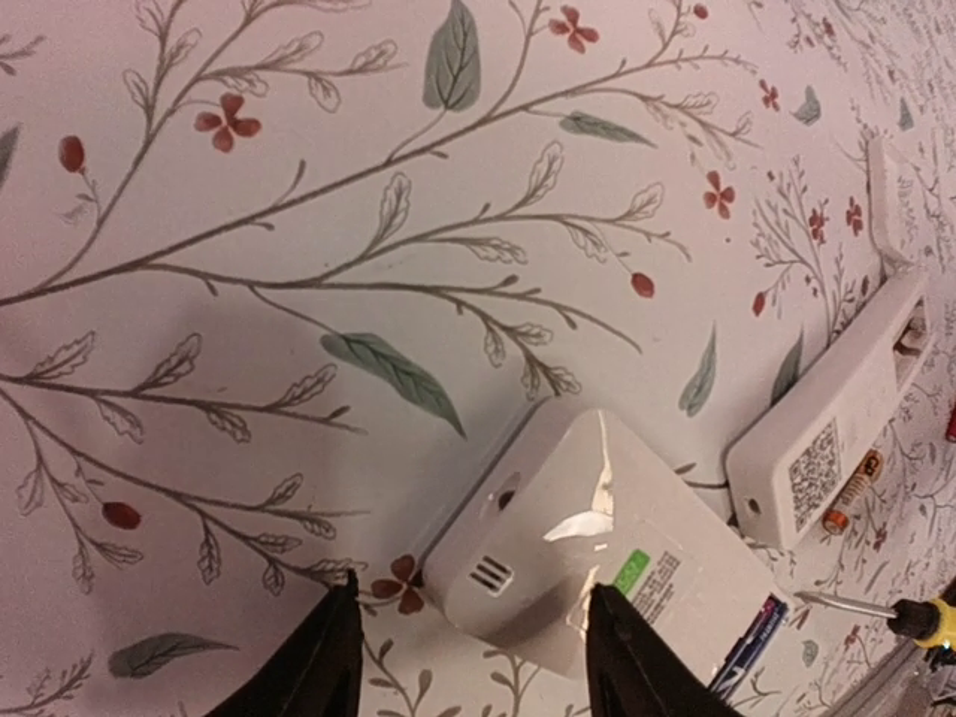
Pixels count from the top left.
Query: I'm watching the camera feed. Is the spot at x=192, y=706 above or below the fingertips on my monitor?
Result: below
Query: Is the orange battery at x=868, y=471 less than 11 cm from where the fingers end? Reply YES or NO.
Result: NO
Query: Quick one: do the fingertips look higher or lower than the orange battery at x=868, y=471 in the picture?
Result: lower
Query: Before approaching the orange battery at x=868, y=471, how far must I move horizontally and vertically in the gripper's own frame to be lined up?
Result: right 16.8 cm / down 3.1 cm
